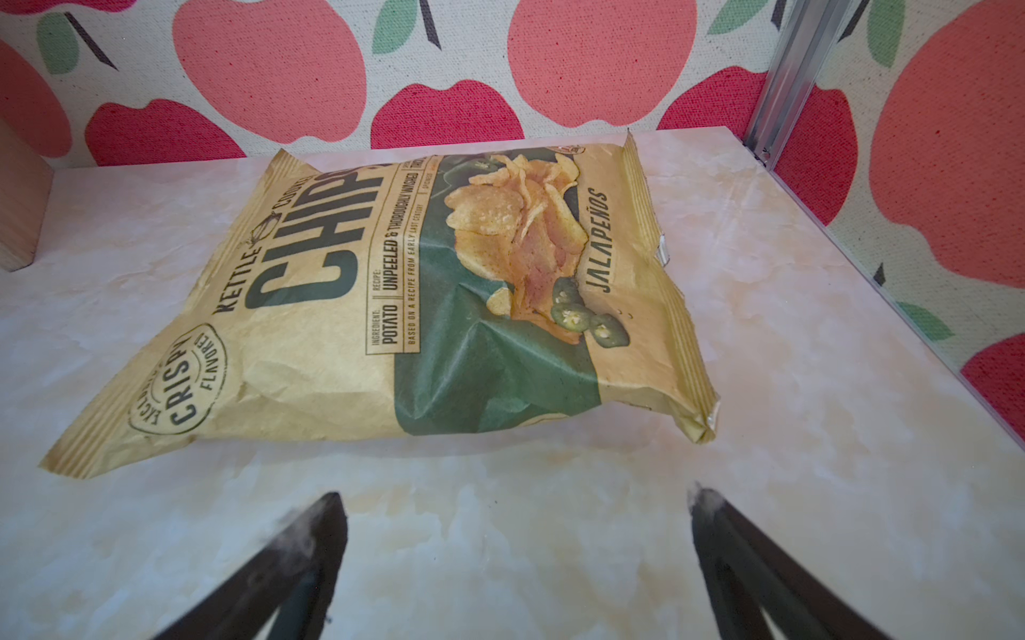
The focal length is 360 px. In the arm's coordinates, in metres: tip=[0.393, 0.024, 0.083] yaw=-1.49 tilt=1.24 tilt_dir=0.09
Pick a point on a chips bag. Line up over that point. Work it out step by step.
Chips bag: pixel (439, 294)
Where the gripper would land: (522, 575)
Error right in the image ≈ -0.033 m
Error up in the image ≈ 0.080 m
Image right, in the arm's axes = (cos(yaw), sin(yaw)) = (cos(-1.49), sin(-1.49)) = (0.081, -0.997)
Image up, in the arm's axes = (-sin(yaw), cos(yaw)) = (0.997, 0.081)
Move = error right × image right + error up × image up = -0.033 × (0.081, -0.997) + 0.080 × (0.997, 0.081) = (0.077, 0.039) m
Target = tip + move = (0.393, 0.024) + (0.077, 0.039) = (0.470, 0.063) m
Distance to move = √(0.077² + 0.039²) = 0.086 m
Lined up to begin with (within 0.02 m)? 0.086 ≥ 0.02, so no
